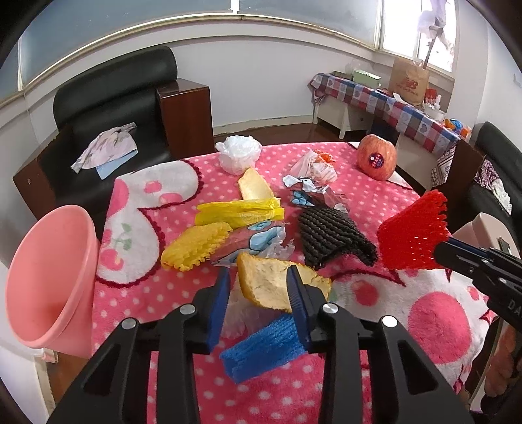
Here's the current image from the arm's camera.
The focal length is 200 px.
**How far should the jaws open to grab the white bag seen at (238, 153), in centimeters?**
6.5 centimeters

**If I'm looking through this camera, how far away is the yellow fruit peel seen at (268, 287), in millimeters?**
135 millimeters

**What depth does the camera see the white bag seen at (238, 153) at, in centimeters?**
25.7 centimeters

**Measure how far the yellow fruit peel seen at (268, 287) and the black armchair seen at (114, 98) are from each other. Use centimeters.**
126.7 centimeters

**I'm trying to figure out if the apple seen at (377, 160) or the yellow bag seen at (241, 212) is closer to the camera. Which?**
the yellow bag

